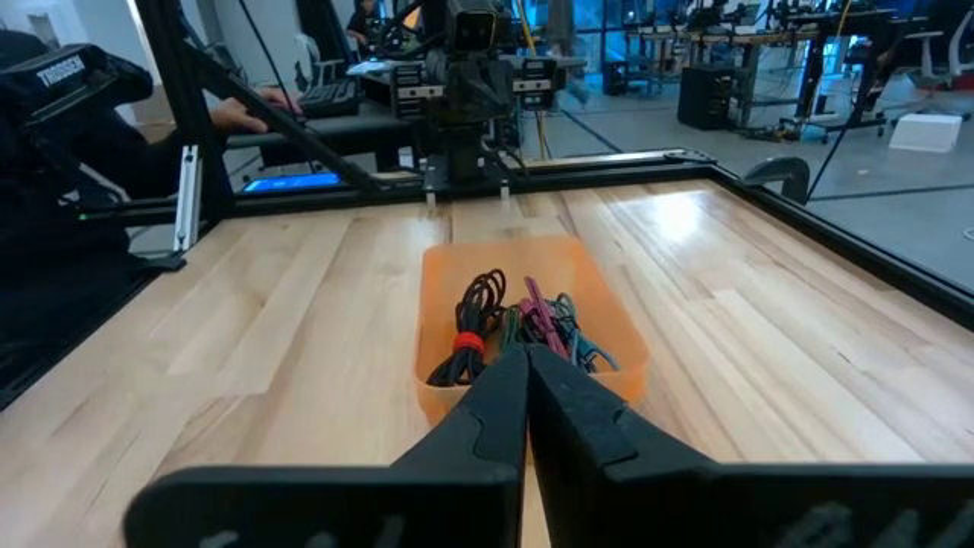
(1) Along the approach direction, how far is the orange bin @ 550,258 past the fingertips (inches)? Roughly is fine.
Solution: Close to 12 inches.
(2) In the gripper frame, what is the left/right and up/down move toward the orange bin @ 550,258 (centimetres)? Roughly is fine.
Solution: Shift 5 centimetres right and 8 centimetres down.
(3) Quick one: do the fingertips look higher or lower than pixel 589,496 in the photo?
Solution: In the photo, the fingertips appear higher than pixel 589,496.
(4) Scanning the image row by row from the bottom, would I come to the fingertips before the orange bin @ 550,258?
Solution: Yes.
